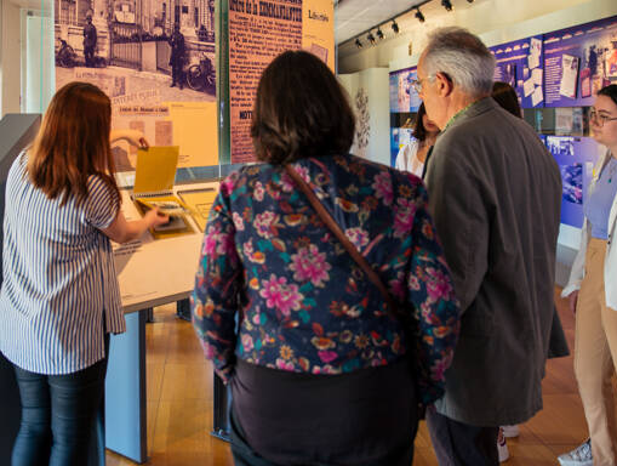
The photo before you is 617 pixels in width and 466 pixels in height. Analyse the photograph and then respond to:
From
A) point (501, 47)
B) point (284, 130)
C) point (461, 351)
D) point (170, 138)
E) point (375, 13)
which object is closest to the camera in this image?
point (284, 130)

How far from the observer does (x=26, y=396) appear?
2.06m

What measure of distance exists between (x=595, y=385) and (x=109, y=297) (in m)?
2.05

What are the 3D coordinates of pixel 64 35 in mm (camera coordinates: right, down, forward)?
(-898, -726, 2488)

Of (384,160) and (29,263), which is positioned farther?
(384,160)

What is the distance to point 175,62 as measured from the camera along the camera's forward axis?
9.62 feet

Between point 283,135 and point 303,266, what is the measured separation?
259mm

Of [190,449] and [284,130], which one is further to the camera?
[190,449]

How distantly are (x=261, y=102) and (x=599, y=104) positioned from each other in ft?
6.39

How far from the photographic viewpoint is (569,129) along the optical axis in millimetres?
6999

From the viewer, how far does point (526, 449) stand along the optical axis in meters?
3.29

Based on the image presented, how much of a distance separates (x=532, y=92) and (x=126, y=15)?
19.3ft

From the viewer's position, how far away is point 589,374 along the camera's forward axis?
2.90 metres

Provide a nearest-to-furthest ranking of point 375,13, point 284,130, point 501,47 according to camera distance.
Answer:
point 284,130
point 501,47
point 375,13

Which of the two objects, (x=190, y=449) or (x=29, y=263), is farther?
(x=190, y=449)

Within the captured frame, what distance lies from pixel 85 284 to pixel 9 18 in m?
9.74

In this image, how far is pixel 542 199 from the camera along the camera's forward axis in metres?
1.81

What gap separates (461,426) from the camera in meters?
1.76

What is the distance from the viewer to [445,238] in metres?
1.60

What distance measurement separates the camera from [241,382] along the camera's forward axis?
1.36 metres

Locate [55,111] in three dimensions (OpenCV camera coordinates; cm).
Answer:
(-73, -35, 194)

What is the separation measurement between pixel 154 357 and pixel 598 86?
4736mm

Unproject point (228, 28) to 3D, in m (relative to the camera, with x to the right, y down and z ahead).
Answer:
(-0.38, -0.97, 3.22)
